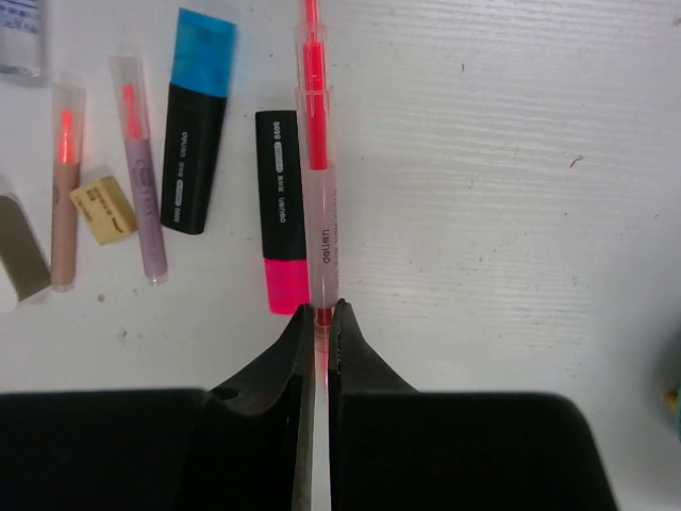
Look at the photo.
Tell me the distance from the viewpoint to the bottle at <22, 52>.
7.9 inches

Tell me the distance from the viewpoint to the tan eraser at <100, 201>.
8.7 inches

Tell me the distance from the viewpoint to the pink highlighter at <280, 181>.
8.0 inches

